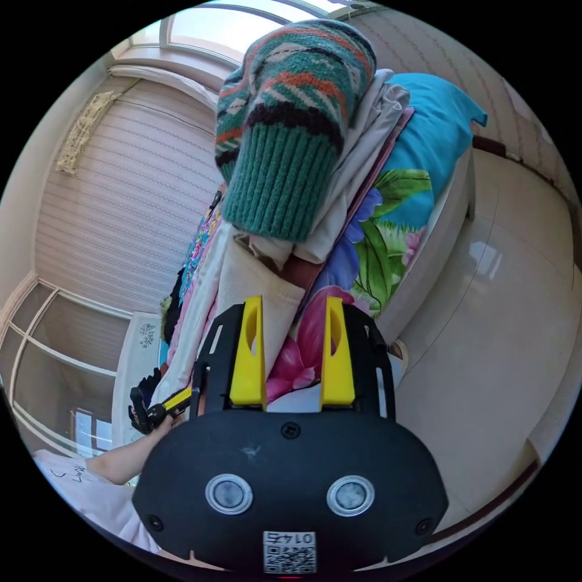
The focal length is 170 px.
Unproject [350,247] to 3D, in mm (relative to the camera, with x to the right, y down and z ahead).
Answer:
(64, -51, 165)

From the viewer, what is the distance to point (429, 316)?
45.1cm

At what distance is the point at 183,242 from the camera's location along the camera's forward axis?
1.56 metres

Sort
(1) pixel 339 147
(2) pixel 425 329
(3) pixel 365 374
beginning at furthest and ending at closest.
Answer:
1. (2) pixel 425 329
2. (1) pixel 339 147
3. (3) pixel 365 374

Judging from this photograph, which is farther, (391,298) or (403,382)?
(403,382)

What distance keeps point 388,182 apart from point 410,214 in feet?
0.14

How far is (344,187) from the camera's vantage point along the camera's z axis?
0.14 meters

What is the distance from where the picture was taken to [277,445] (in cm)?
4.0

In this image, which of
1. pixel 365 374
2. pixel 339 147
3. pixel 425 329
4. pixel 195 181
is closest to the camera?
pixel 365 374

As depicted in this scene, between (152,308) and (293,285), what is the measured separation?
7.500ft

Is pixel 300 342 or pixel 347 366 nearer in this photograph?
pixel 347 366

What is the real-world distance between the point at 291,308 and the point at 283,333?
0.105 feet

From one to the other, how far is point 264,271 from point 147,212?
189.3cm

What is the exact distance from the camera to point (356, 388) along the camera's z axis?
61mm

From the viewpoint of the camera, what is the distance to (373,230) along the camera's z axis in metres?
0.15

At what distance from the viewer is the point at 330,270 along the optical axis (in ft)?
0.58

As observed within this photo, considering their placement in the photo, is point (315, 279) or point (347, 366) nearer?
point (347, 366)

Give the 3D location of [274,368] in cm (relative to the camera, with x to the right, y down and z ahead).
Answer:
(-1.9, 9.4, 21.1)

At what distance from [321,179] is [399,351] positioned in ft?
1.77

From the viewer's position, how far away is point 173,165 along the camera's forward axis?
109.7 centimetres

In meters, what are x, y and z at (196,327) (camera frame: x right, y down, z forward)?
(-0.254, 0.082, 0.421)

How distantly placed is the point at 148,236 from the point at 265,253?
191.7 centimetres

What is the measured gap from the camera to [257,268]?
18.6 cm
